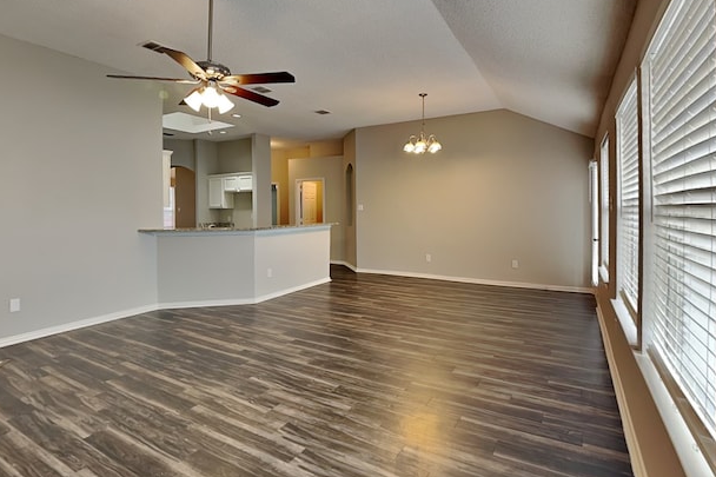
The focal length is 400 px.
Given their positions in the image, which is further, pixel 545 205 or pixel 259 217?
pixel 259 217

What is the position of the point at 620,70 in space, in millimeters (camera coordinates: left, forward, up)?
(-1786, 2768, 1150)

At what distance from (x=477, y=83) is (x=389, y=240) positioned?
11.0 ft

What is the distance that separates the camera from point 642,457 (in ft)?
5.71

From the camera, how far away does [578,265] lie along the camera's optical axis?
5917 millimetres

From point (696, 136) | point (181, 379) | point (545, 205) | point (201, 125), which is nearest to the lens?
point (696, 136)

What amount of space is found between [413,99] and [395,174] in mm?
1872

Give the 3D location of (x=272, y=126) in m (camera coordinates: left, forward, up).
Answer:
(1.59, 7.46, 2.08)

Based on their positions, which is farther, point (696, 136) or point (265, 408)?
point (265, 408)

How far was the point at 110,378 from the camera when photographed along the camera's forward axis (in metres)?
2.84

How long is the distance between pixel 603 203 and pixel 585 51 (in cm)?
218

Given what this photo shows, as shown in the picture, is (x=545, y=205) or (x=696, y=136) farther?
(x=545, y=205)

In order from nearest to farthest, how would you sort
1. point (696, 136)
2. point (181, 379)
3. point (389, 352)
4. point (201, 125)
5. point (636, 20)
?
point (696, 136) < point (636, 20) < point (181, 379) < point (389, 352) < point (201, 125)

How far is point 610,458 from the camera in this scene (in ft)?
6.38

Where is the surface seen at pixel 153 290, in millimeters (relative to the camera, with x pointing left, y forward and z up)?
(2491, 4889, -630)

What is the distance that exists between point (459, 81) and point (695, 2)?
3.85 m

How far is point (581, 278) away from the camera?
5.91 metres

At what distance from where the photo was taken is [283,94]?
5.33m

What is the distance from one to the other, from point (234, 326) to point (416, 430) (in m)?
2.50

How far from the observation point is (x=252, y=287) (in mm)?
5199

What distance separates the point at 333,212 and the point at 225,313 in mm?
4672

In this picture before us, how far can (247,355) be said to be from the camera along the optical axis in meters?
3.33

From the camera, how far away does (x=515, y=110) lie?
6.02m
